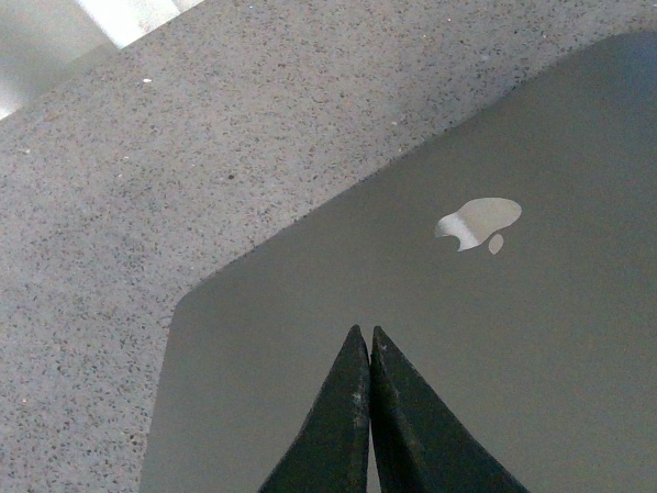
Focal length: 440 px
**Question:** Is the spot at pixel [447, 40] nearer to the point the photo was taken from than the spot at pixel [587, 288]?
**Answer:** no

**Question:** Report the depth value at the spot at pixel [480, 350]. [cm] Roughly is fine. Reply in plain English.
**Answer:** Along the camera's viewing axis, the spot at pixel [480, 350] is 21 cm out.

**Question:** Please estimate how far the spot at pixel [441, 70] lies from the spot at pixel [215, 377]. [cm] Roughly is fine. Reply in plain English.
**Answer:** The straight-line distance between the spot at pixel [441, 70] and the spot at pixel [215, 377] is 24 cm.

**Question:** Need depth of the spot at pixel [441, 70] from the camera. [cm] Roughly is fine. Reply in plain English.
**Answer:** The camera is separated from the spot at pixel [441, 70] by 29 cm.

**Question:** dist the spot at pixel [26, 185] to the spot at pixel [59, 132]? [cm] Roughly is fine. Reply in plain English.
**Answer:** Straight-line distance, the spot at pixel [26, 185] to the spot at pixel [59, 132]: 5 cm.

**Question:** Which is the more faraway one, the spot at pixel [59, 132] or the spot at pixel [215, 377]? Reply in plain English.
**Answer:** Of the spot at pixel [59, 132] and the spot at pixel [215, 377], the more distant from the viewpoint is the spot at pixel [59, 132].

